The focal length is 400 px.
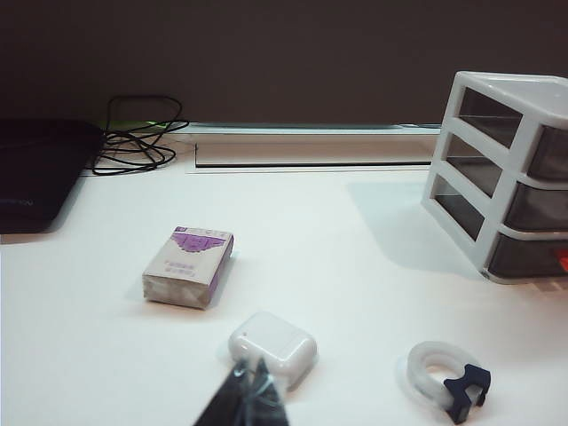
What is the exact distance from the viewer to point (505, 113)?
0.36 m

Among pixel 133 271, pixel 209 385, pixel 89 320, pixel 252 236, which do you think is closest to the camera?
pixel 209 385

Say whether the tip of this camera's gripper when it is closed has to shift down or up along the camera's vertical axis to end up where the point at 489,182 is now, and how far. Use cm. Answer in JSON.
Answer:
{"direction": "up", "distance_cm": 6.8}

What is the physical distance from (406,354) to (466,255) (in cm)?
15.7

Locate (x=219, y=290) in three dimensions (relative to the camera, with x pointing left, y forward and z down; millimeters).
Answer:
(60, 334, 64)

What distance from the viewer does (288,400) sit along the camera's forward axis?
0.835 ft

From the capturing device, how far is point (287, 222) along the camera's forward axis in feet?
1.44

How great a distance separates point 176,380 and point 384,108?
552 mm

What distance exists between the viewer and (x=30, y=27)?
1.724 ft

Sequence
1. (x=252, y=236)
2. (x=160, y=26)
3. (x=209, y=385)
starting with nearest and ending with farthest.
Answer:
(x=209, y=385)
(x=252, y=236)
(x=160, y=26)

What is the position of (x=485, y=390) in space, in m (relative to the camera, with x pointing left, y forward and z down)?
(-0.123, 0.258, 0.112)

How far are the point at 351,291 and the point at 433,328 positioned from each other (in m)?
0.07

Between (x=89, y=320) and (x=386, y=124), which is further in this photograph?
(x=386, y=124)

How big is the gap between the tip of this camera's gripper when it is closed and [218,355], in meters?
0.20

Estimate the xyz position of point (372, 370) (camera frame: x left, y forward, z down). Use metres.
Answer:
(-0.056, 0.280, 0.109)

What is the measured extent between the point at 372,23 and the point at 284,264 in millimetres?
415

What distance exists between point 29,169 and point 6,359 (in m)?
0.25

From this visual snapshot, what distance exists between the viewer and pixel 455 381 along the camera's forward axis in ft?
0.85

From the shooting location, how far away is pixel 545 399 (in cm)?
27.2

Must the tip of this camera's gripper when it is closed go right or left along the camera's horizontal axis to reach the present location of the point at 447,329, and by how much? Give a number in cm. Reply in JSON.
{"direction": "right", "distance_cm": 13.3}

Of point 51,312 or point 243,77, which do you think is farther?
point 243,77

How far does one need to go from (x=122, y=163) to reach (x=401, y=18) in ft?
1.47

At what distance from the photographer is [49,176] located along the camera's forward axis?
17.18 inches

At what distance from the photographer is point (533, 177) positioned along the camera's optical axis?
0.33 metres

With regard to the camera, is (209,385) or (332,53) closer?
(209,385)

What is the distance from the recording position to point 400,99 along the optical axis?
0.67 metres

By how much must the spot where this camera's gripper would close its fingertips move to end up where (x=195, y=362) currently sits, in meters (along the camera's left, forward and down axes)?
(0.056, 0.178, 0.063)
